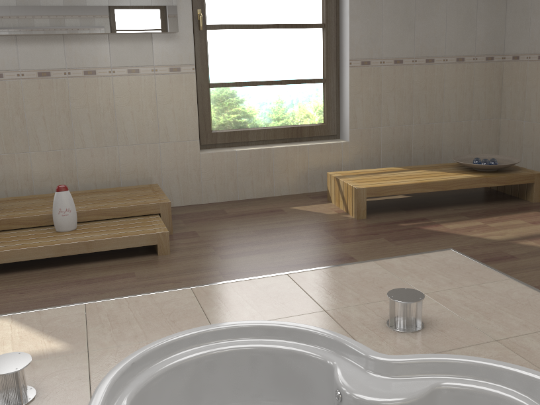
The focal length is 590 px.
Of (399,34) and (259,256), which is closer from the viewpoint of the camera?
(259,256)

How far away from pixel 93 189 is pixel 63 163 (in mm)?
292

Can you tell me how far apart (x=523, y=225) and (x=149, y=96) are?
2.73 metres

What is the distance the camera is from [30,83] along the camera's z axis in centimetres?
402

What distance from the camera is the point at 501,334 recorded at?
2.32 m

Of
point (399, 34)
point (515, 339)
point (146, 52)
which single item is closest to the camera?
point (515, 339)

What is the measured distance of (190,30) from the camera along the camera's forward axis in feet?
14.1

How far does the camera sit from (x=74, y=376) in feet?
6.92

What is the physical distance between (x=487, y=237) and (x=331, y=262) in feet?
3.40

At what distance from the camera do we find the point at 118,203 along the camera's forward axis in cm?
375

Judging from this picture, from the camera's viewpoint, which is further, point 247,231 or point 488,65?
point 488,65

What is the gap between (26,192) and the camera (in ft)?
13.7

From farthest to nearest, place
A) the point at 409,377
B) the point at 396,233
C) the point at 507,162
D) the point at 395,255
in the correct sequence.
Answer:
the point at 507,162 > the point at 396,233 > the point at 395,255 > the point at 409,377

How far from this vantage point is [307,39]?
15.7ft

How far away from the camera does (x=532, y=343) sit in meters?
2.25

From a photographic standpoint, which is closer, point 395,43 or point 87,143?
point 87,143

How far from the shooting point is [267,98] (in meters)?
4.78

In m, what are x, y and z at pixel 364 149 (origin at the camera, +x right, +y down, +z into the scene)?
(0.80, -0.44, 4.94)

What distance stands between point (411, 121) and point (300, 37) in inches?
47.1

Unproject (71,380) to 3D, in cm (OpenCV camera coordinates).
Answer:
(-70, 63, 209)

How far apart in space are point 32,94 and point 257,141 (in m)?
1.74

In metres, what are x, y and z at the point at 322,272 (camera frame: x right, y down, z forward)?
(0.27, 0.36, 3.04)

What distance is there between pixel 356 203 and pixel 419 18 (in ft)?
6.13
